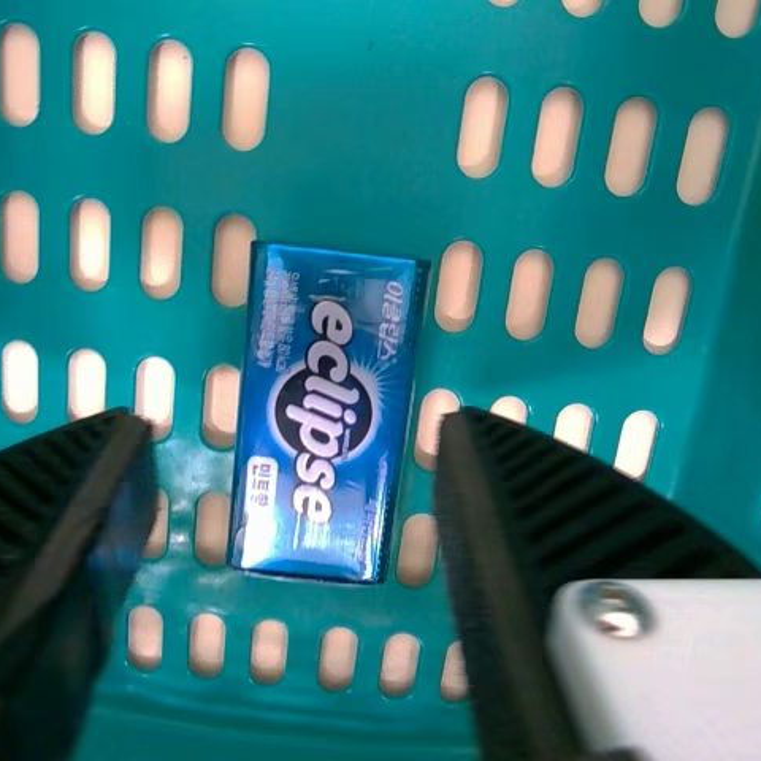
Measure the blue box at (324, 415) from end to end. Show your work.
Real size ≈ 7.7 cm
Edge pixels: (309, 575), (341, 252)
Size in pixels = √((341 − 309)² + (575 − 252)²) = 325 px
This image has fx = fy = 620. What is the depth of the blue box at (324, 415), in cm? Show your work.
Distance from the camera = focal length × real size / size in pixels = 620 × 7.7 / 325 = 14.7 cm
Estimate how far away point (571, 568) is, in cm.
7.9
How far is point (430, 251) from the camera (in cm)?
15.3
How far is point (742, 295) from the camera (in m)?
0.15
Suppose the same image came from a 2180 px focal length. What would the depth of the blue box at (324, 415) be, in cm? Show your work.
Distance from the camera = focal length × real size / size in pixels = 2180 × 7.7 / 325 = 51.6 cm
